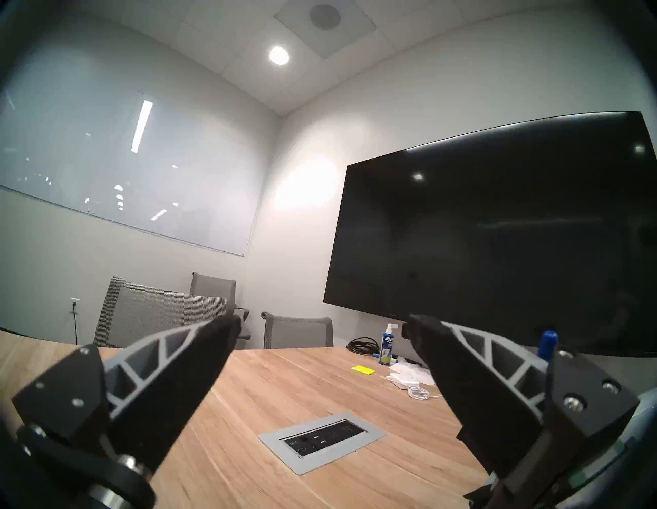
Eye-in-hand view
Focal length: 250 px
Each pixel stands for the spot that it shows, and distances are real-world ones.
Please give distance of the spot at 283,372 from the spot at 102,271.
The distance is about 199.5 centimetres.
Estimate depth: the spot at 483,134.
108.8 centimetres or so.
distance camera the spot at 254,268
I'd estimate 251.5 centimetres.
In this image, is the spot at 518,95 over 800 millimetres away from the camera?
Yes
